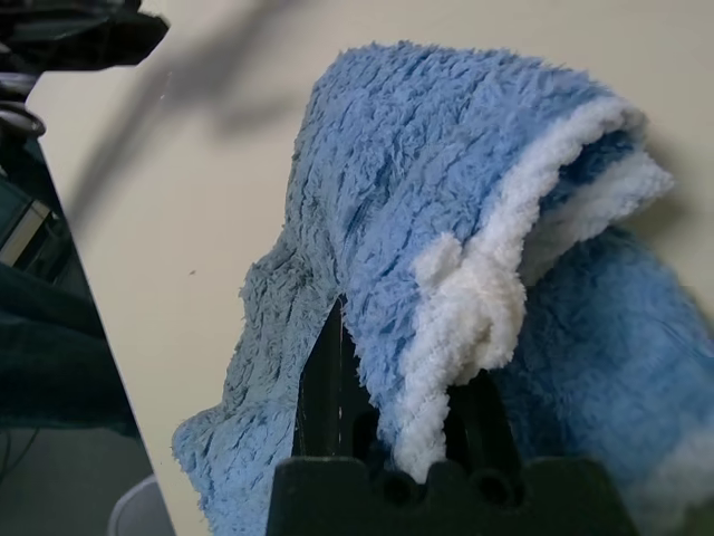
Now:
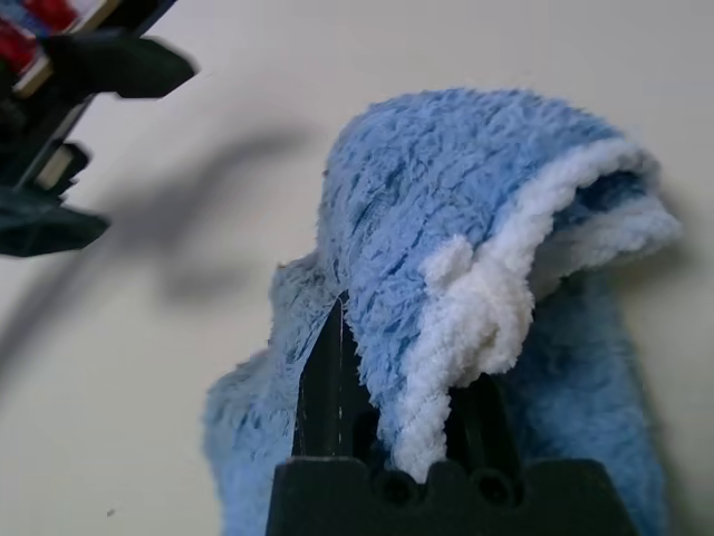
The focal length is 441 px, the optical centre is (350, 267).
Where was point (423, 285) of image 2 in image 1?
moved
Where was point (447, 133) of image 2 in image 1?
moved
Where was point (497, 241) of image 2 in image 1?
moved
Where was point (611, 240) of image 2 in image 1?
moved
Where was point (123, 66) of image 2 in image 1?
out of view
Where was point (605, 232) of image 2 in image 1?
moved
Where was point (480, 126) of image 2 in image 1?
moved
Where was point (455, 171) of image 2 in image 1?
moved
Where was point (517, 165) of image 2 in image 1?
moved
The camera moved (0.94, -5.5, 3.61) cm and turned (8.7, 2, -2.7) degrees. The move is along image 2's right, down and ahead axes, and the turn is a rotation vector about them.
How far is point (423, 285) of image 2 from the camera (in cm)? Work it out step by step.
Same point in image 1: it moved, so can't triangulate
Depth ≈ 8.0 cm
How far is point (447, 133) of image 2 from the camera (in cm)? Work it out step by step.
Same point in image 1: it moved, so can't triangulate
Depth ≈ 10.7 cm
